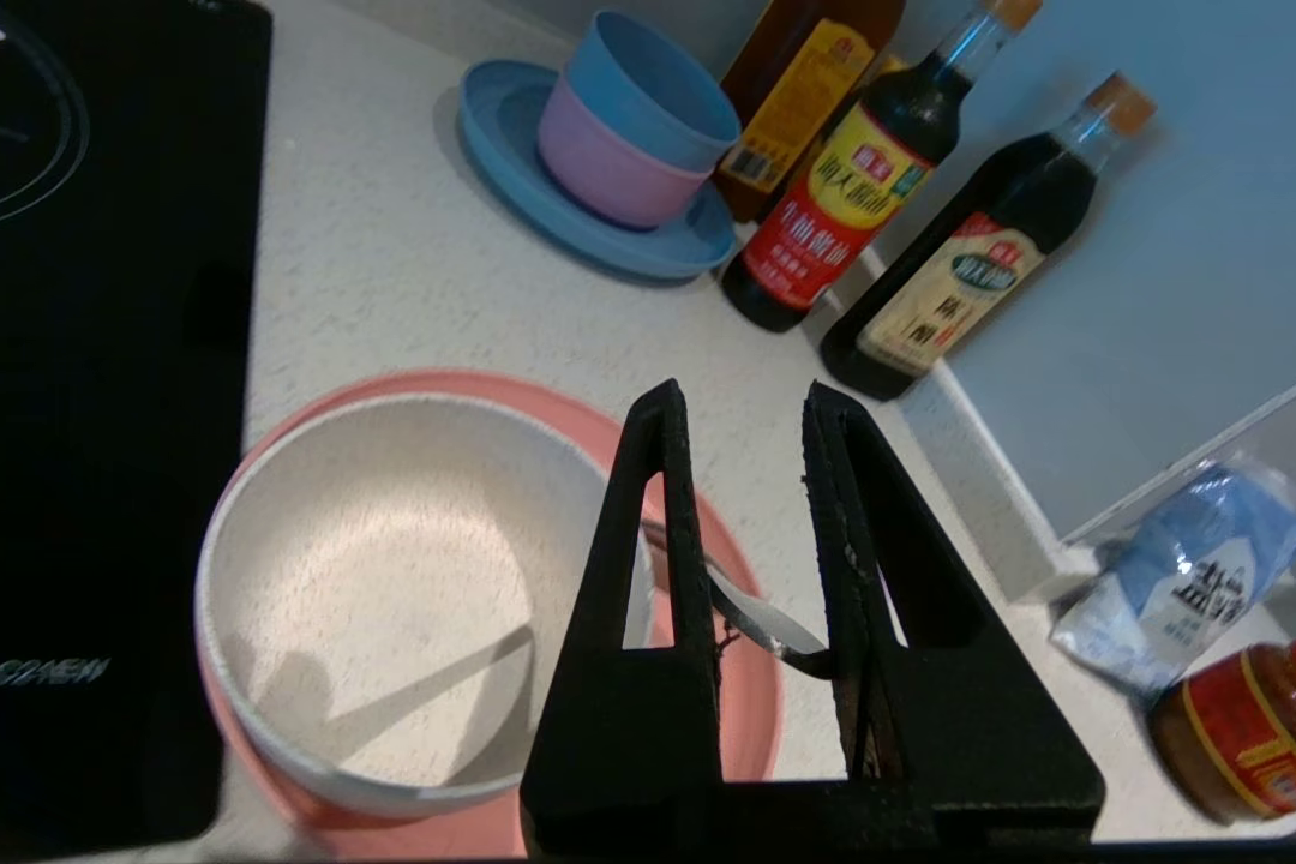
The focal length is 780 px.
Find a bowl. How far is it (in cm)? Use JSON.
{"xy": [395, 547], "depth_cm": 26.8}
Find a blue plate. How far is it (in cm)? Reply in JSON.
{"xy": [678, 250], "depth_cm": 50.7}
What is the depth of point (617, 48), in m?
0.461
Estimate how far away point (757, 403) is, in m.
0.465
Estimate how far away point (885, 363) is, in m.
0.536
